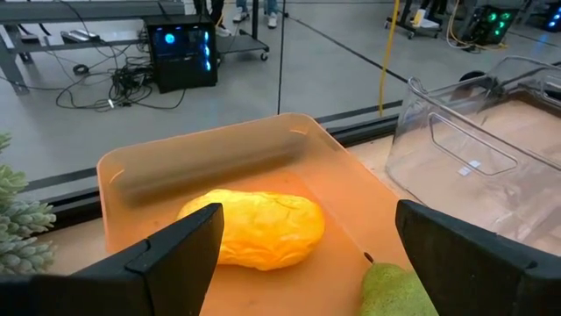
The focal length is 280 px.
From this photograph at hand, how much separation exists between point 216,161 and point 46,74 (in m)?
2.618

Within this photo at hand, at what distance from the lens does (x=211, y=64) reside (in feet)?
7.059

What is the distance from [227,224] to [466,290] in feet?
0.494

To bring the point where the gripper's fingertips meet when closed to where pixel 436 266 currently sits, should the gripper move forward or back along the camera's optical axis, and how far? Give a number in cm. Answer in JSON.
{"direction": "back", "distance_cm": 2.8}

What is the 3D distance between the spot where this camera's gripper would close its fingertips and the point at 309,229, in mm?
103

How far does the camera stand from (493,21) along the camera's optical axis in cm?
326.1

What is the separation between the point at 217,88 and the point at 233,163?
78.87 inches

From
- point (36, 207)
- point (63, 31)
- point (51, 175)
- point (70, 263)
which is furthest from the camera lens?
point (63, 31)

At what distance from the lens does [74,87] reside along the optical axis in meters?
2.008

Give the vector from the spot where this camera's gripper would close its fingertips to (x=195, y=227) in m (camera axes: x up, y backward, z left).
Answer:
(0.000, 0.027, 0.036)

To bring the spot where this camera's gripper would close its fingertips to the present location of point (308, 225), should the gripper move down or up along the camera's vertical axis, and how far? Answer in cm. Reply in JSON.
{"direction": "down", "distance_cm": 2.8}

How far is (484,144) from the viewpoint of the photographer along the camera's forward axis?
0.220 metres

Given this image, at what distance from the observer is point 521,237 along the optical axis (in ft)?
0.877

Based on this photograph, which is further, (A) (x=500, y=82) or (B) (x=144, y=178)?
(A) (x=500, y=82)

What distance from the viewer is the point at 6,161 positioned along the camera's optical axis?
4.633 feet

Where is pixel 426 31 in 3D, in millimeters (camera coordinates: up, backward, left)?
(1594, -3460, -1764)

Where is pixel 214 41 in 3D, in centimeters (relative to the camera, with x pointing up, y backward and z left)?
(87.9, -208.6, 50.6)

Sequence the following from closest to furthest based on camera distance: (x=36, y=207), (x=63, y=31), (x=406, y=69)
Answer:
(x=36, y=207) < (x=63, y=31) < (x=406, y=69)

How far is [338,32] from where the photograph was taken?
346.8 cm

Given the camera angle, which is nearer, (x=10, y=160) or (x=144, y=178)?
(x=144, y=178)

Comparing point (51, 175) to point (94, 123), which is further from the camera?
point (94, 123)

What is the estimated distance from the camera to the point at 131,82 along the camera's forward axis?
6.890ft

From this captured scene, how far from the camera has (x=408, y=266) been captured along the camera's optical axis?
20.5 cm

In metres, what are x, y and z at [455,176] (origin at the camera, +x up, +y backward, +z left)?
(-0.015, -0.261, -0.160)

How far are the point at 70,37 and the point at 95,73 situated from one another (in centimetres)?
28.5

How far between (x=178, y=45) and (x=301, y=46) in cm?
142.1

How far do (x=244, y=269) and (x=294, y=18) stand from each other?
4022 mm
